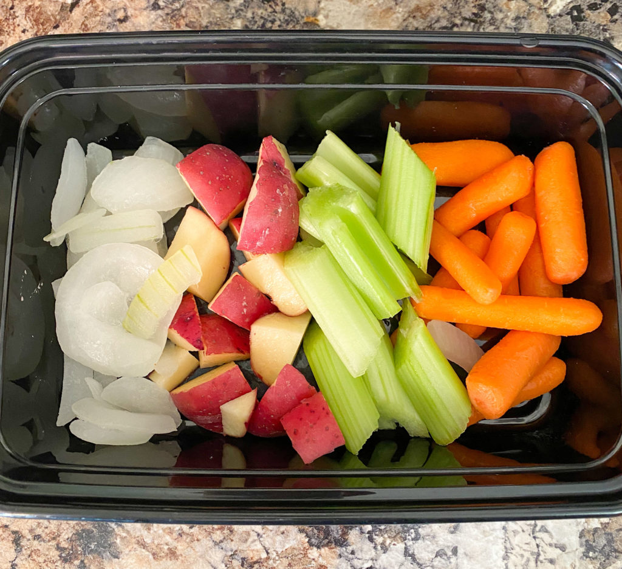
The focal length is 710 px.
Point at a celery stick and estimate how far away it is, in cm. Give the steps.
Pixel: (407, 199)
Endpoints: (392, 126), (421, 269)
Span in the image = √((421 - 392)² + (269 - 126)²) = 146 px
Actual span ≈ 4.9 cm
Depth = focal length × actual span / span in the image = 710 × 4.9 / 146 = 23.8 cm
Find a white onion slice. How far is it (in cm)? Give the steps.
Pixel: (121, 417)
Endpoints: (71, 408), (176, 428)
Span in the image = √((176 - 71)² + (428 - 408)²) = 107 px
Actual span ≈ 3.5 cm
Depth = focal length × actual span / span in the image = 710 × 3.5 / 107 = 23.2 cm
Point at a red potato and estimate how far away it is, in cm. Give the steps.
Pixel: (271, 206)
Endpoints: (266, 252), (273, 138)
Span in the image = √((273 - 266)² + (252 - 138)²) = 114 px
Actual span ≈ 3.8 cm
Depth = focal length × actual span / span in the image = 710 × 3.8 / 114 = 23.7 cm
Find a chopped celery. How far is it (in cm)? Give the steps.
Pixel: (430, 379)
Endpoints: (403, 303), (455, 437)
Span in the image = √((455 - 403)² + (437 - 303)²) = 144 px
Actual span ≈ 4.8 cm
Depth = focal length × actual span / span in the image = 710 × 4.8 / 144 = 23.7 cm
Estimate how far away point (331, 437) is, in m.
0.228
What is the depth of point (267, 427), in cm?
24.2
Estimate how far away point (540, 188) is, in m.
0.251
